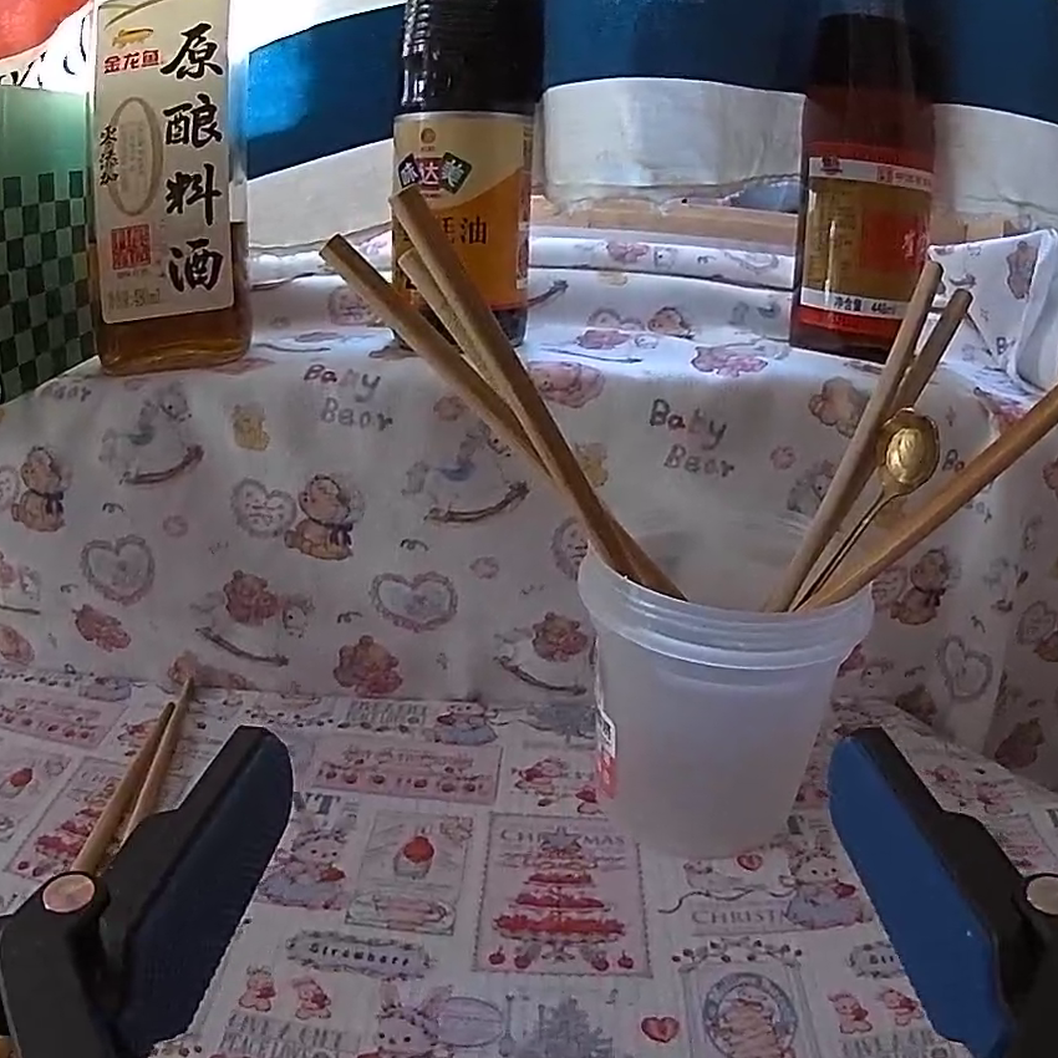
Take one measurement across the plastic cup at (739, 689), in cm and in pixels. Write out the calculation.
Actual size: about 7.4 cm
Edges: (597, 703), (833, 681)
Apparent size = sqrt((833 - 597)^2 + (703 - 681)^2) = 237 px
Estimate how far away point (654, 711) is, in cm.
22.3
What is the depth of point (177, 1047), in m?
0.156
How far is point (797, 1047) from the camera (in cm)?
17.1
